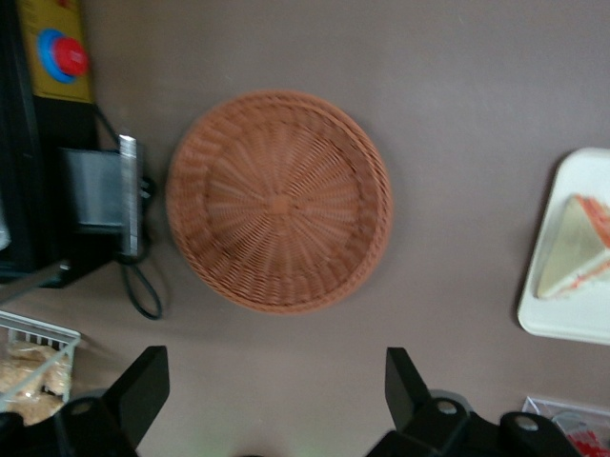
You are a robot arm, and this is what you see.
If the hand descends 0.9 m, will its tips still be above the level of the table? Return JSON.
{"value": false}
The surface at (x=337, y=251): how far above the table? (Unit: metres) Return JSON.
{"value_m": 0.017}
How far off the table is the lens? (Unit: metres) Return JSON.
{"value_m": 0.518}
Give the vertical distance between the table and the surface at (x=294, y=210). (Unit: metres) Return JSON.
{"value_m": 0.016}
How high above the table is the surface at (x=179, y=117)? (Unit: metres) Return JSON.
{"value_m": 0.000}
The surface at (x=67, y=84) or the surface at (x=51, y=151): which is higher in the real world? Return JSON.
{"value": "surface at (x=51, y=151)"}
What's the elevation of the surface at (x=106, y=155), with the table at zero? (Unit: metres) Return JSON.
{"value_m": 0.062}
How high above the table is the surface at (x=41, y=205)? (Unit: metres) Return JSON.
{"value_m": 0.127}
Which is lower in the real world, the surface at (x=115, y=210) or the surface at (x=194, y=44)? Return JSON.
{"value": "surface at (x=194, y=44)"}
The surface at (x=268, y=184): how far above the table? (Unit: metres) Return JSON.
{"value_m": 0.016}
